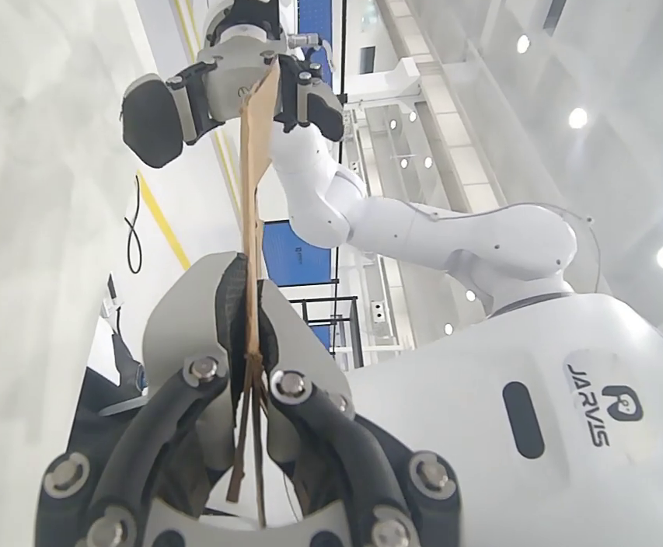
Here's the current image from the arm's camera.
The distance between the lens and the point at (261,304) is 0.4 feet.
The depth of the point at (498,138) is 17.8 feet.
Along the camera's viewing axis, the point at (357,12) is 19.5 feet out.
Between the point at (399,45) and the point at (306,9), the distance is 13.0 feet.
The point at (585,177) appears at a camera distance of 14.9 feet.
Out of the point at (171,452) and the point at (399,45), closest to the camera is the point at (171,452).
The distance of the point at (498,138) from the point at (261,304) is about 19.7 feet.
